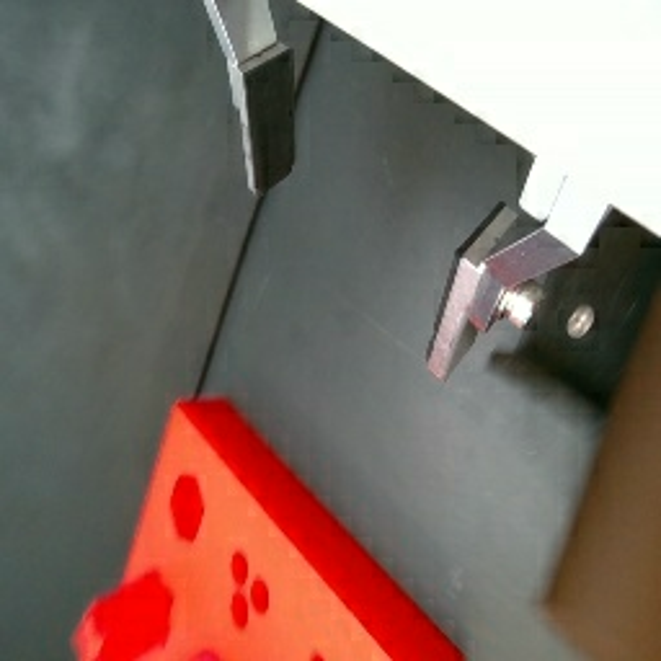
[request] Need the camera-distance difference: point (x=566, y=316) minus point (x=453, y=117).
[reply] -4.3 centimeters
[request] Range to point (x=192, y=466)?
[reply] 29.1 centimeters
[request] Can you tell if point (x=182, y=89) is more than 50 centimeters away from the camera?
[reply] nope
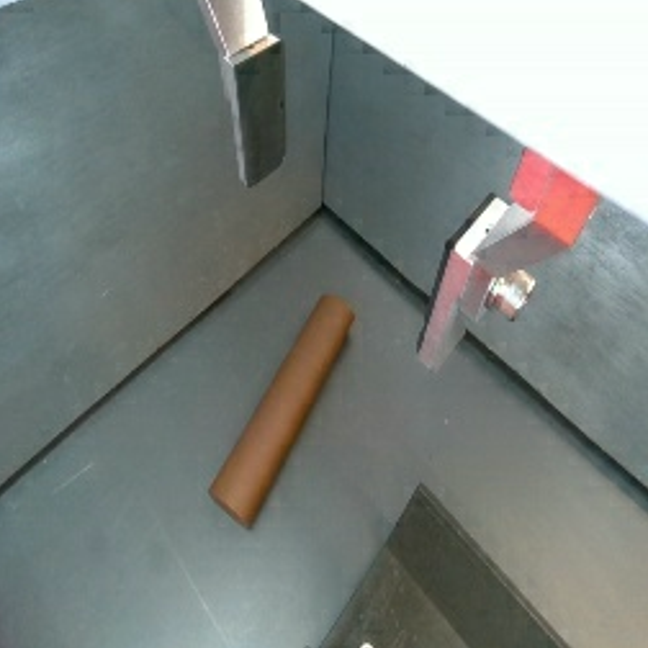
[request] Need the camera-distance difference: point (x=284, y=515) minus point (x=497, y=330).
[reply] -5.1 centimeters
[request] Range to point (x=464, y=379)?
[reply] 33.0 centimeters
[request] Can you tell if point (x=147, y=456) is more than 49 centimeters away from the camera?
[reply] nope
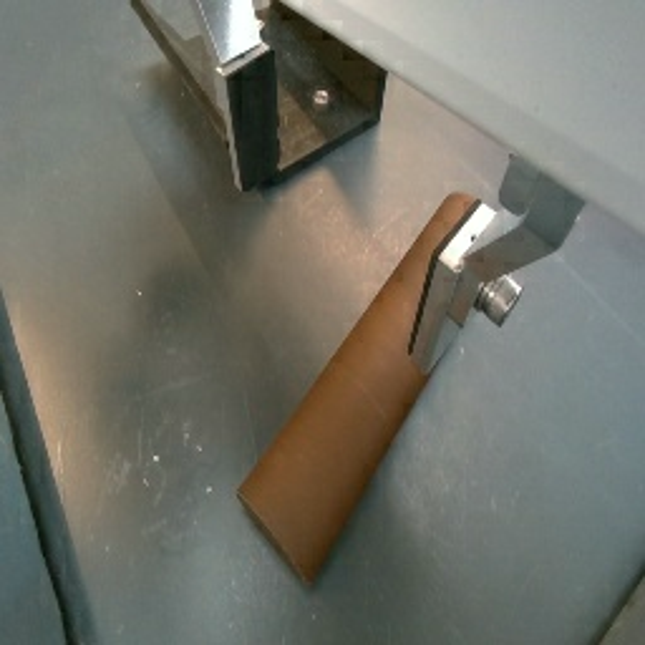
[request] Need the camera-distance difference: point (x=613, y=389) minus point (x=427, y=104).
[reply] -8.3 centimeters
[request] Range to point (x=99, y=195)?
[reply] 21.7 centimeters
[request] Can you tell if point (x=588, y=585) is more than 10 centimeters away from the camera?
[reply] yep
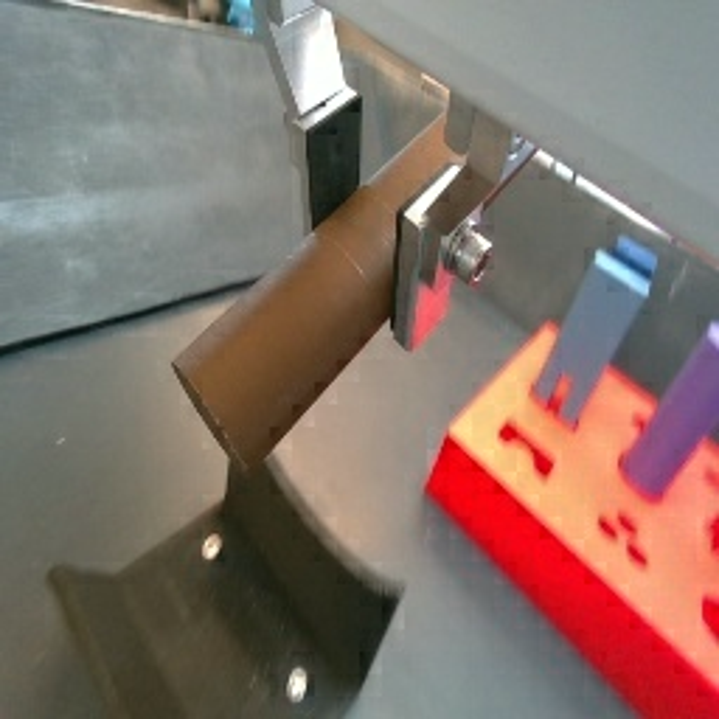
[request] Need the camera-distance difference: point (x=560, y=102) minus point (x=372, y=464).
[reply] -28.2 centimeters
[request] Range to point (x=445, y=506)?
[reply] 33.4 centimeters
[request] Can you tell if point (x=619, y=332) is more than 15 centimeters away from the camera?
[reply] yep
